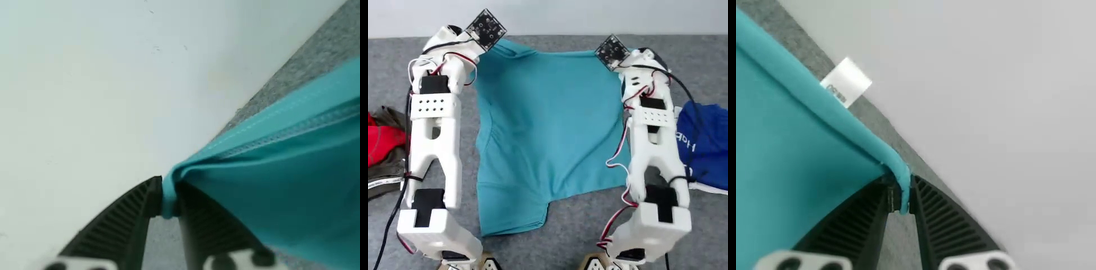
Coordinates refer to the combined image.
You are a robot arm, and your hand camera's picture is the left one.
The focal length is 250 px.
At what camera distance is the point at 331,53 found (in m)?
0.30

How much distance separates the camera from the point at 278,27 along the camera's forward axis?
319 mm

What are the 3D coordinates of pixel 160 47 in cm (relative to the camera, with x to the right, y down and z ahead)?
(-2.1, -9.8, 28.3)

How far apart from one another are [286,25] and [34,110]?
0.32 metres

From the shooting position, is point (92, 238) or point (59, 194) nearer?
point (92, 238)

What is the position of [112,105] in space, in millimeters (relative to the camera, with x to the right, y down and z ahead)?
(-79, -36, 302)

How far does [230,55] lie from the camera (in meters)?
0.32

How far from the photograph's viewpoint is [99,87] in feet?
0.93

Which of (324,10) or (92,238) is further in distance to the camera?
(324,10)

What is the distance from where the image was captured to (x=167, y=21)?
26.9 cm

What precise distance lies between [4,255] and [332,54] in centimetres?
53.0

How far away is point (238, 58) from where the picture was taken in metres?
0.33

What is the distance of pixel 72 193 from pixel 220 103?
244 millimetres

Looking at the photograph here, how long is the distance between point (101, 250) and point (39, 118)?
243 mm

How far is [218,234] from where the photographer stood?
9.0cm

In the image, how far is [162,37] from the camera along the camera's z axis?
277mm

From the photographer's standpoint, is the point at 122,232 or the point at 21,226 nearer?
the point at 122,232
